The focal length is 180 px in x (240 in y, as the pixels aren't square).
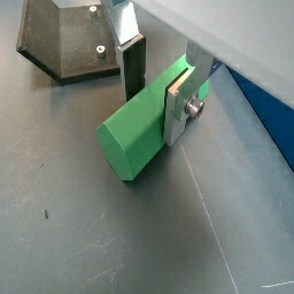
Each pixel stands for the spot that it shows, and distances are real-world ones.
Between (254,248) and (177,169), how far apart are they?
0.226ft

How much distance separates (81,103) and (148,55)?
0.319 feet

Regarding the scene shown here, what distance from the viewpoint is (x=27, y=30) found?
6.81 inches

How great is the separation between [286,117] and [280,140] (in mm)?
17

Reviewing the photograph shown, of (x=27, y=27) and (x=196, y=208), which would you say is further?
(x=27, y=27)

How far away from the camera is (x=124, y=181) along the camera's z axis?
0.472ft

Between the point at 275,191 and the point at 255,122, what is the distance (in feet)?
0.19

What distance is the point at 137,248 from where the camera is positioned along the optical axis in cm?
12.2

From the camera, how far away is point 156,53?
0.23 metres

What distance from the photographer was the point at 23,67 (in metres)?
0.20

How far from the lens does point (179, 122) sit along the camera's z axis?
13.9cm

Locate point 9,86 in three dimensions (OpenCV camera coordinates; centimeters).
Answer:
(-14.0, -4.7, 18.6)

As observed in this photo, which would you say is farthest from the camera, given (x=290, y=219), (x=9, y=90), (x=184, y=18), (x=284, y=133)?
(x=9, y=90)

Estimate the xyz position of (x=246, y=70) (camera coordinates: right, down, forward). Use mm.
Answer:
(37, -21, 64)

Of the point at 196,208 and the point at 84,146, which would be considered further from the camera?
the point at 84,146

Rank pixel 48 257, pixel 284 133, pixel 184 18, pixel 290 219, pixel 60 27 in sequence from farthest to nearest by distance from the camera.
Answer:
pixel 60 27 > pixel 284 133 > pixel 290 219 > pixel 48 257 > pixel 184 18

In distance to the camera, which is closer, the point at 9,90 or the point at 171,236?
the point at 171,236

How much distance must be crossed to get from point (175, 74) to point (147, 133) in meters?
0.05

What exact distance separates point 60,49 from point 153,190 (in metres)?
0.17

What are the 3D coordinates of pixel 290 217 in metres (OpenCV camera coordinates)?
(0.113, 0.041, 0.138)

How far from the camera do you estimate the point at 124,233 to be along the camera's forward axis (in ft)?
0.41

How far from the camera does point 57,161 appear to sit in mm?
149

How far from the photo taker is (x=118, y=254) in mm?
120
